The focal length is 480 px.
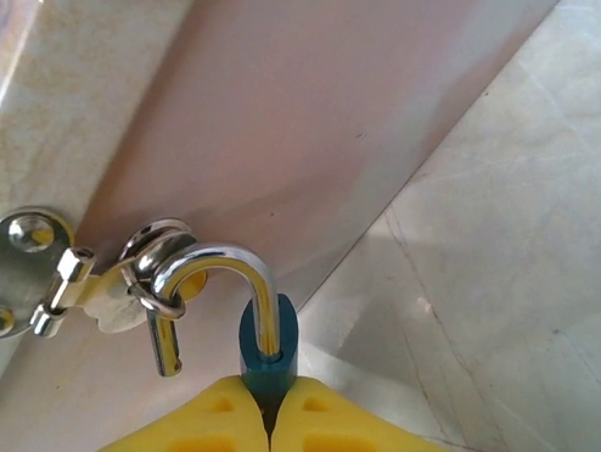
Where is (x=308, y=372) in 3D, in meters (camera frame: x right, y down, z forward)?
(0.002, 0.037, 0.122)

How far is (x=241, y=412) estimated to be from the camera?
0.253 ft

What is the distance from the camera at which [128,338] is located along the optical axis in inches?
3.48

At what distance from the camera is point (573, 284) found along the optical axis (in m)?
0.089

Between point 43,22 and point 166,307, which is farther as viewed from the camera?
point 166,307

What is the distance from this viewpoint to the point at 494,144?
10.1cm

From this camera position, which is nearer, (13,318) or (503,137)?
(13,318)

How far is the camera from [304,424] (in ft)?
0.240

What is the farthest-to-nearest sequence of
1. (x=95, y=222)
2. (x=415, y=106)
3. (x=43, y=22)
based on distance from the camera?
(x=415, y=106) → (x=95, y=222) → (x=43, y=22)

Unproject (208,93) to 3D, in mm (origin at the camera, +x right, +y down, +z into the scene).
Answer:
(-13, -18, 64)

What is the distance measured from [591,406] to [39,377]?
3.80 inches

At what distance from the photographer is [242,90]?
67mm

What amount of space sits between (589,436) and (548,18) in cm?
7.8

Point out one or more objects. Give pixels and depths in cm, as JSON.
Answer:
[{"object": "silver hasp", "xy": [12, 269], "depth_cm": 6.0}]

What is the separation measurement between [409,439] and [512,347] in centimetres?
3.5

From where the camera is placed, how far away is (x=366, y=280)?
0.378ft

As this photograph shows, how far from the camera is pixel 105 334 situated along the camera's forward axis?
0.084 m

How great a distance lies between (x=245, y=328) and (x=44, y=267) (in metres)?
0.037
